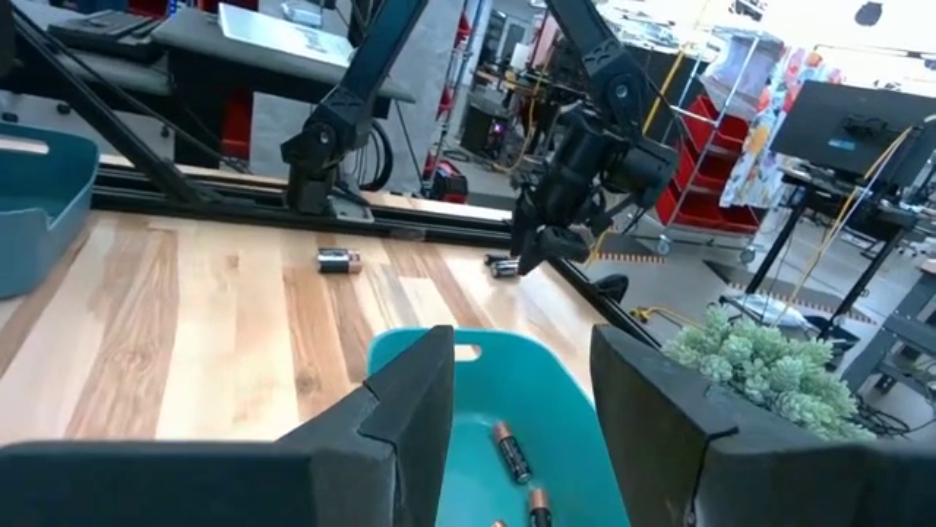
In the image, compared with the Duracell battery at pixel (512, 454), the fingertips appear higher.
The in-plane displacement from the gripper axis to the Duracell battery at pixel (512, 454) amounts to 0.018 meters to the right and 0.200 meters down.
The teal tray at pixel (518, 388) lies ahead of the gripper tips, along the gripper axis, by 0.224 meters.
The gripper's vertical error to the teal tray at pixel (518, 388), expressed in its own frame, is 0.169 meters down.
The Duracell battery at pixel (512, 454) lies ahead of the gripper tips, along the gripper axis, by 0.186 meters.
